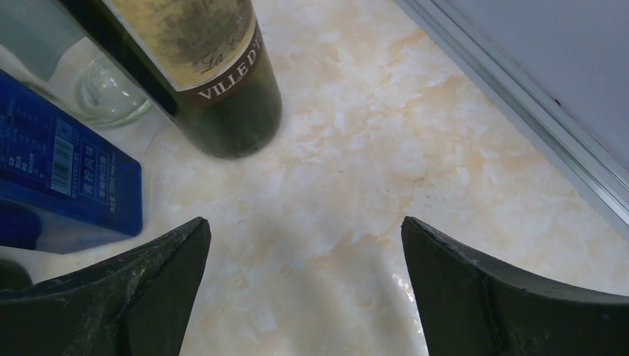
### How far does the wine bottle near (184,44) sit to either side of the jaws? Report lengths in cm. Answer in a sentence.
To be in line with the wine bottle near (184,44), the fingertips should slide 4.8 cm left.

### Side of the blue bottle near (70,179) with respect to the end effector: left or right? Answer in a sentence.
To center on the blue bottle near (70,179), the arm must translate left.

### Report the distance the wine bottle near (184,44) lies ahead of the fingertips along the gripper's heading. Report lengths in cm. Answer in a sentence.
Counting only the direction the gripper points, the wine bottle near (184,44) is ahead of the jaw tips by 4.4 cm.

